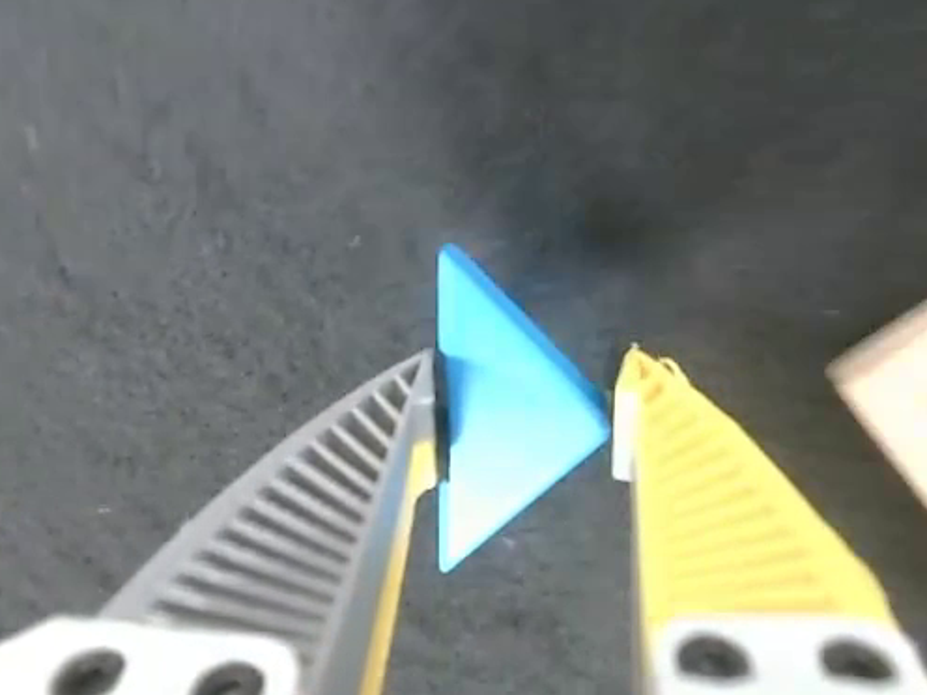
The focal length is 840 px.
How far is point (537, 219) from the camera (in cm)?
15.1
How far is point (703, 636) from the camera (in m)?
0.076
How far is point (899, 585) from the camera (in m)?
0.166
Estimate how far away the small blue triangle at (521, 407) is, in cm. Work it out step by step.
Actual span ≈ 2.2 cm
Opposite edges: (450, 408), (601, 406)
Span in the image = √((601 - 450)² + (408 - 406)²) = 151 px
Distance from the camera = focal length · actual span / span in the image = 840 · 2.2 / 151 = 12.2 cm
